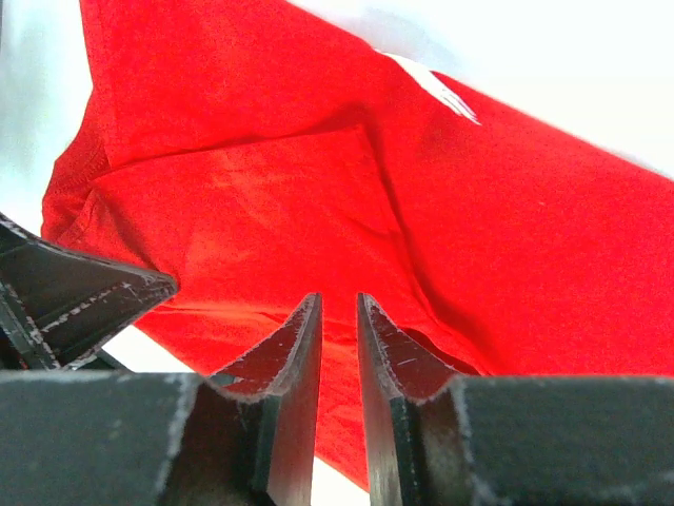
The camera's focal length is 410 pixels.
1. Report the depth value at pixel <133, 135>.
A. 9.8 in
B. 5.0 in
A.
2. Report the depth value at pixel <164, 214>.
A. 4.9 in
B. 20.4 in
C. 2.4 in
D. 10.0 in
D.
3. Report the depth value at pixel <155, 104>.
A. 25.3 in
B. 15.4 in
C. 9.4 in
C.
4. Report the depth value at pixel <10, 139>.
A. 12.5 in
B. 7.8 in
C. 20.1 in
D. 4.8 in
A.
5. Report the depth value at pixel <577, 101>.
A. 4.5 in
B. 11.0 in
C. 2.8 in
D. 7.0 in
D.
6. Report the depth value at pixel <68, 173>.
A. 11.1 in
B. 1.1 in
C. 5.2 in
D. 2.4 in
A.
